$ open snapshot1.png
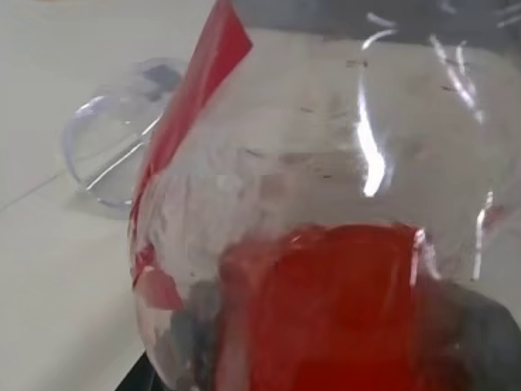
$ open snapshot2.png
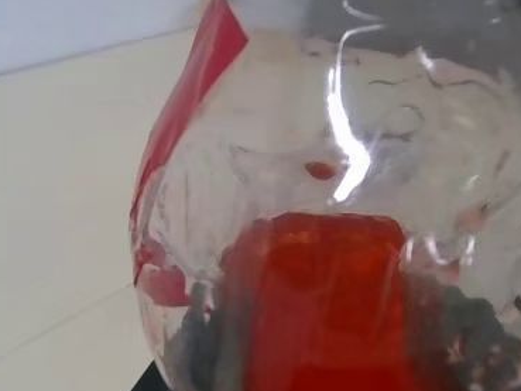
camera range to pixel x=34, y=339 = 25 centimetres
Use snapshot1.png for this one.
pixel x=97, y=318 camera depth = 23 centimetres
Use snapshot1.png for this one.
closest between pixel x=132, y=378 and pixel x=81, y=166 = pixel x=132, y=378
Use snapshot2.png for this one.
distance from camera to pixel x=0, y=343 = 25 centimetres
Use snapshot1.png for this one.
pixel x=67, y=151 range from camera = 34 centimetres
